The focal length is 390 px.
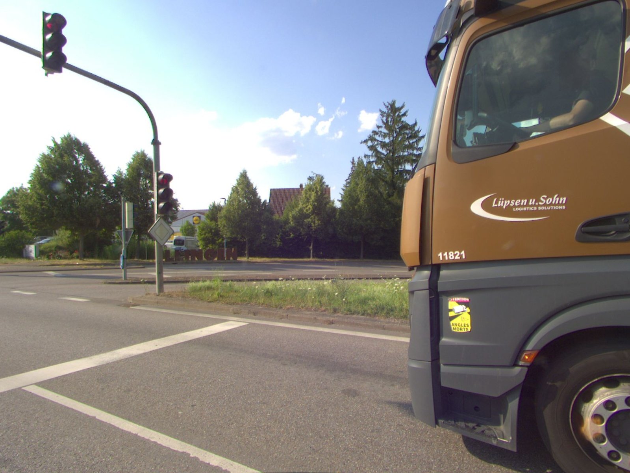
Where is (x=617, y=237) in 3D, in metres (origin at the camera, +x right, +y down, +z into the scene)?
(1.69, 0.01, 2.26)

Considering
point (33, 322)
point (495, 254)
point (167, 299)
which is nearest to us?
point (495, 254)

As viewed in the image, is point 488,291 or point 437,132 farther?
point 437,132

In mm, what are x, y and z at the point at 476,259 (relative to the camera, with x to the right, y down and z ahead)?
(1073, 146, 2628)

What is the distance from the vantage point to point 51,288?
1345 centimetres

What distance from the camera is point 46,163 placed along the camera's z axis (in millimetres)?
28985

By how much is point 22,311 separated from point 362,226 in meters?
32.7

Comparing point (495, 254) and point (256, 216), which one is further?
point (256, 216)

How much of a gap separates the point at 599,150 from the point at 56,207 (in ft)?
109

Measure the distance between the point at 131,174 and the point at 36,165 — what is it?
7.17m

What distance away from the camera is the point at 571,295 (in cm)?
234

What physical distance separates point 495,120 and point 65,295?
12975mm

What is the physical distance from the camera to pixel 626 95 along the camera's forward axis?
2236 millimetres

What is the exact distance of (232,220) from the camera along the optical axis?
117 feet

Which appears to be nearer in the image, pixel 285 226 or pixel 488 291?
pixel 488 291

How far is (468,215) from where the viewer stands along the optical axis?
2.68 metres

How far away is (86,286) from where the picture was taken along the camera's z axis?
14164mm

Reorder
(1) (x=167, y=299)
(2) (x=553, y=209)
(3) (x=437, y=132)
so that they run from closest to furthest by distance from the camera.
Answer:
1. (2) (x=553, y=209)
2. (3) (x=437, y=132)
3. (1) (x=167, y=299)

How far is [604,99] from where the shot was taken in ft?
8.15

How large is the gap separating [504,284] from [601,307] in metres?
0.50

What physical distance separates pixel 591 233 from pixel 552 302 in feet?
1.41

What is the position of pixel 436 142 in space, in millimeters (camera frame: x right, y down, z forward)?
(847, -635, 2767)

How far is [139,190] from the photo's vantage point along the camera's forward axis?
3159cm
